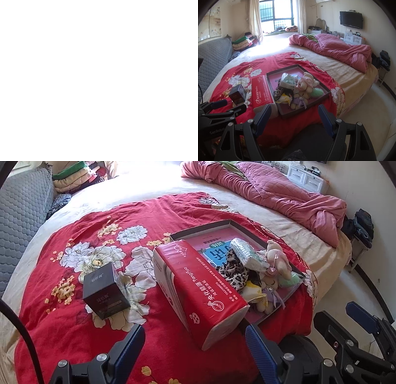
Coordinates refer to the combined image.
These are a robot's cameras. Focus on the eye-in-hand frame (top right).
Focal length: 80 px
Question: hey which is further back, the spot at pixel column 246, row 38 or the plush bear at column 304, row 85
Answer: The spot at pixel column 246, row 38 is further away.

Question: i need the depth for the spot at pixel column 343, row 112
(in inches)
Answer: Looks like 14.2in.

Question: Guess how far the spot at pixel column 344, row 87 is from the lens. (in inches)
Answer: The camera is 14.1in from the spot at pixel column 344, row 87.

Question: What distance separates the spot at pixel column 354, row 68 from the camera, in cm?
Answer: Maybe 51.7cm.

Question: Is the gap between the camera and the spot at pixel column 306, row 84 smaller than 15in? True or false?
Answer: True

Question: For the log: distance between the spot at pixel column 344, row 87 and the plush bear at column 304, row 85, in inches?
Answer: Around 10.3in.

